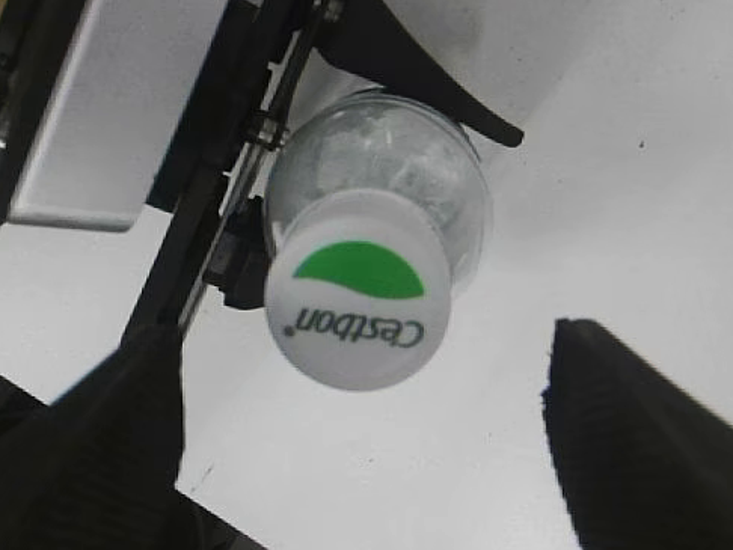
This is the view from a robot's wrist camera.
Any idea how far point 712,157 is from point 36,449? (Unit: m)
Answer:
0.26
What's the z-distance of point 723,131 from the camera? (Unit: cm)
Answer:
27
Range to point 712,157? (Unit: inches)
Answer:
11
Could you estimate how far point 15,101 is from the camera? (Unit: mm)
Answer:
137
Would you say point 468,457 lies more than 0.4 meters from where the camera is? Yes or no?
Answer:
No
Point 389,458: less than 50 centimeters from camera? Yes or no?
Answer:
Yes
